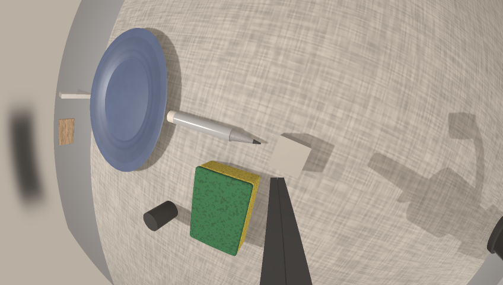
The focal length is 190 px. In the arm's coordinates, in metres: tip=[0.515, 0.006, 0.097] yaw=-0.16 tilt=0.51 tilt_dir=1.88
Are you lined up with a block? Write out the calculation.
Block: pixel (290, 155)
Going straight down, the gripper lands at: (288, 158)
Error right in the image ≈ 0.001 m
Error up in the image ≈ 0.003 m
Image right, in the arm's axes = (cos(yaw), sin(yaw)) = (cos(-0.16), sin(-0.16)) = (0.987, -0.159)
Image up, in the arm's axes = (-sin(yaw), cos(yaw)) = (0.159, 0.987)
Move = error right · image right + error up · image up = 0.001 · (0.987, -0.159) + 0.003 · (0.159, 0.987) = (0.001, 0.003) m
Target = tip + move = (0.515, 0.006) + (0.001, 0.003) = (0.516, 0.009) m
Length of the move = √(0.001² + 0.003²) = 0.003 m
Lined up (within 0.02 m)? 0.003 < 0.02, so yes
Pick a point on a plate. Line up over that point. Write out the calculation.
Plate: pixel (129, 99)
Going straight down, the gripper lands at: (288, 158)
Error right in the image ≈ -0.272 m
Error up in the image ≈ 0.082 m
Image right, in the arm's axes = (cos(yaw), sin(yaw)) = (cos(-0.16), sin(-0.16)) = (0.987, -0.159)
Image up, in the arm's axes = (-sin(yaw), cos(yaw)) = (0.159, 0.987)
Move = error right · image right + error up · image up = -0.272 · (0.987, -0.159) + 0.082 · (0.159, 0.987) = (-0.255, 0.124) m
Target = tip + move = (0.515, 0.006) + (-0.255, 0.124) = (0.260, 0.130) m
Length of the move = √((-0.255)² + 0.124²) = 0.284 m
Already lined up (within 0.02 m)? 0.284 ≥ 0.02, so no
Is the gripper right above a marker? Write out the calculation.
Marker: pixel (209, 127)
Going straight down, the gripper lands at: (288, 158)
Error right in the image ≈ -0.096 m
Error up in the image ≈ 0.029 m
Image right, in the arm's axes = (cos(yaw), sin(yaw)) = (cos(-0.16), sin(-0.16)) = (0.987, -0.159)
Image up, in the arm's axes = (-sin(yaw), cos(yaw)) = (0.159, 0.987)
Move = error right · image right + error up · image up = -0.096 · (0.987, -0.159) + 0.029 · (0.159, 0.987) = (-0.090, 0.044) m
Target = tip + move = (0.515, 0.006) + (-0.090, 0.044) = (0.425, 0.050) m
Length of the move = √((-0.090)² + 0.044²) = 0.100 m
Lined up (within 0.02 m)? 0.100 ≥ 0.02, so no
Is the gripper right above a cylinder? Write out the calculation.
Cylinder: pixel (160, 215)
Going straight down, the gripper lands at: (288, 158)
Error right in the image ≈ -0.178 m
Error up in the image ≈ -0.098 m
Image right, in the arm's axes = (cos(yaw), sin(yaw)) = (cos(-0.16), sin(-0.16)) = (0.987, -0.159)
Image up, in the arm's axes = (-sin(yaw), cos(yaw)) = (0.159, 0.987)
Move = error right · image right + error up · image up = -0.178 · (0.987, -0.159) + (-0.098) · (0.159, 0.987) = (-0.191, -0.068) m
Target = tip + move = (0.515, 0.006) + (-0.191, -0.068) = (0.324, -0.062) m
Length of the move = √((-0.191)² + (-0.068)²) = 0.203 m
Lined up (within 0.02 m)? 0.203 ≥ 0.02, so no
